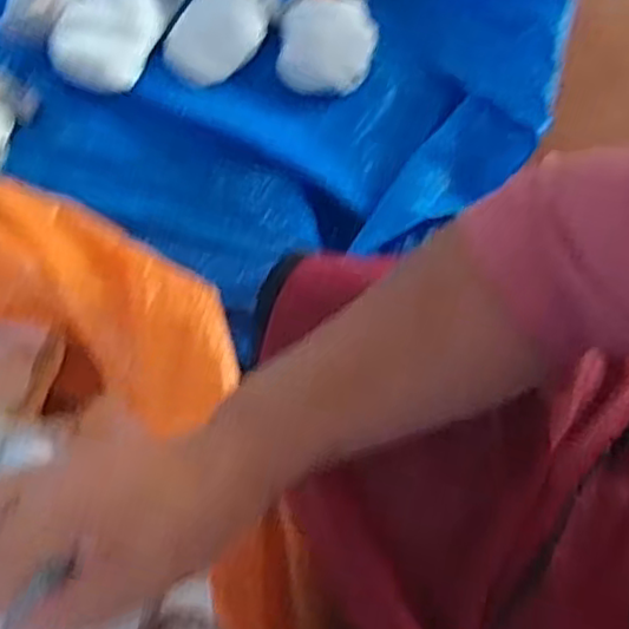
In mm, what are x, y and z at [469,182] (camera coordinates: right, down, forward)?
(172, -147, 847)

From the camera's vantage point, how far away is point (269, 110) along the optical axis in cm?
95.1

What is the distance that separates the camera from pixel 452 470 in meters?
0.414

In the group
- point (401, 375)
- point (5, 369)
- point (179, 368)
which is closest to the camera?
point (401, 375)

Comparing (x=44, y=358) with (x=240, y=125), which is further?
(x=240, y=125)

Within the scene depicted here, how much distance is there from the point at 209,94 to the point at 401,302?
2.216 ft

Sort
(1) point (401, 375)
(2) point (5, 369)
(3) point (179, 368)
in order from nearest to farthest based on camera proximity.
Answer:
(1) point (401, 375)
(3) point (179, 368)
(2) point (5, 369)

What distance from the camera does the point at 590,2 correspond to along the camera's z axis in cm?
103.8

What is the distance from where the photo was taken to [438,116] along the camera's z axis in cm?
92.1

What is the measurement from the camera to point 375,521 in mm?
410

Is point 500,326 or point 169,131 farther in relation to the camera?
point 169,131

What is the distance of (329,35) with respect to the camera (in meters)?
0.973

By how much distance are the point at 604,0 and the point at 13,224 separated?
834mm

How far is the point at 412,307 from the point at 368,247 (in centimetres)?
45.5

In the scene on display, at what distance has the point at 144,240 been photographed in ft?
2.919

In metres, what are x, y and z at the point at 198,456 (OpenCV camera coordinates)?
(-0.051, 0.062, 0.346)

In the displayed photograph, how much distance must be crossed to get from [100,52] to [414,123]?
1.326ft

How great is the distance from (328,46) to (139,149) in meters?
0.275

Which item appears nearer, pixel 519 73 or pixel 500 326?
pixel 500 326

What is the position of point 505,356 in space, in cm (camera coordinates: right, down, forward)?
(9.2, 2.0, 37.5)

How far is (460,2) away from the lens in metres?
0.997

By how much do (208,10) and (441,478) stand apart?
790 millimetres

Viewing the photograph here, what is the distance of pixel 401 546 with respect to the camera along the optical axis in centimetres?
40.7
